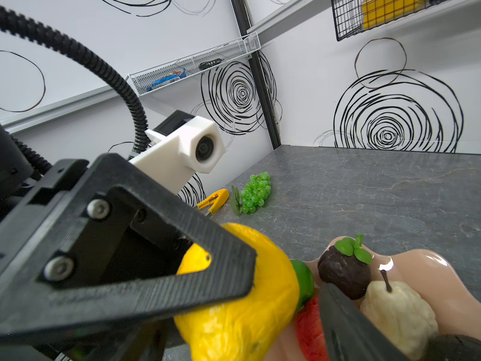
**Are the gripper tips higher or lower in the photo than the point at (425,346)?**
In the photo, the gripper tips appear higher than the point at (425,346).

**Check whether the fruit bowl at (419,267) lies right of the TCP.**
Yes

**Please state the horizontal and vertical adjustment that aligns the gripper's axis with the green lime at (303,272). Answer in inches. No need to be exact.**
The in-plane displacement from the gripper axis to the green lime at (303,272) amounts to 3 in right and 4 in down.

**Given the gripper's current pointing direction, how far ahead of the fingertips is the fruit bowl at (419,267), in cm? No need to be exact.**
10 cm from the fingertips.

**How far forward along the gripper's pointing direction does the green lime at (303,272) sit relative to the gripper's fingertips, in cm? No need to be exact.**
10 cm along the approach axis.

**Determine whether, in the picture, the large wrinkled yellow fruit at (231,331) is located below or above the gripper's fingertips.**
In the picture, the large wrinkled yellow fruit at (231,331) is below the gripper's fingertips.

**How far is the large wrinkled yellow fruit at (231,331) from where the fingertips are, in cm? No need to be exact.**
3 cm in a straight line.

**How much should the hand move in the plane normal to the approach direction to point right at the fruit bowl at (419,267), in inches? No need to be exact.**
The gripper should go 8 in right and 4 in down.

